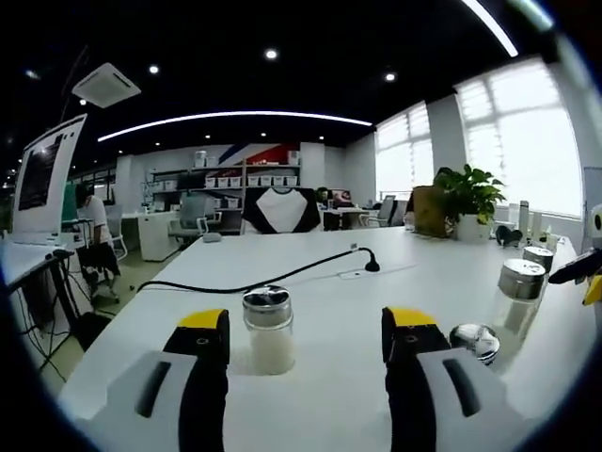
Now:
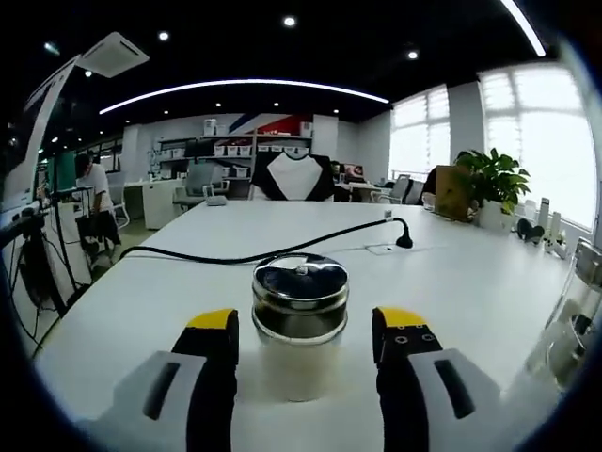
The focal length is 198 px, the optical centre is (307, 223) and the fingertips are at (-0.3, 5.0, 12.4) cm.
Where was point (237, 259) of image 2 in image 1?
[234, 289]
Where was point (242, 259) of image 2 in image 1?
[237, 289]
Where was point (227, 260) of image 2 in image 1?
[225, 290]
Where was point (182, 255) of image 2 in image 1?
[188, 287]
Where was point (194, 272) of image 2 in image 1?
[200, 300]
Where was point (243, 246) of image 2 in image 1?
[237, 277]
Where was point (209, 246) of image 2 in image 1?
[209, 278]
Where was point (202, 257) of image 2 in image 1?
[205, 288]
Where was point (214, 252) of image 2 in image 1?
[214, 283]
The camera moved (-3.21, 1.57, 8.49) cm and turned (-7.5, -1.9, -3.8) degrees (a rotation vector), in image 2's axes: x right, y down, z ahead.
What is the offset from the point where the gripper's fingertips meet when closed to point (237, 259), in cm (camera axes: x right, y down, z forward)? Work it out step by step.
Same point in image 1: (234, 289)
Lens distortion: small
Corrected for the turn = (234, 289) rotated by (7.5, 1.9, 3.8) degrees = (240, 256)
Shift in x = 240 - 237 = 3 px, too small to triangulate
Depth by eye ≈ 26.4 cm
Right of the camera ≈ -9.9 cm
Down from the camera ≈ 5.0 cm
Offset = (right, down, depth) - fingertips = (-9.9, 5.0, 26.4) - (-0.3, 5.0, 12.4) = (-9.6, 0.0, 14.0) cm
Between the fingers? no
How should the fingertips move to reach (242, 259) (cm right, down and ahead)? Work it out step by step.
Same point in image 1: (237, 289)
Lens distortion: small
Corrected for the turn = (237, 289) rotated by (7.5, 1.9, 3.8) degrees = (243, 256)
Shift in y = 256 - 259 = -3 px, too small to triangulate
Depth by eye ≈ 26.4 cm
Right of the camera ≈ -9.2 cm
Down from the camera ≈ 5.0 cm
Offset = (right, down, depth) - fingertips = (-9.2, 5.0, 26.4) - (-0.3, 5.0, 12.4) = (-8.9, 0.0, 14.0) cm
Between the fingers? no
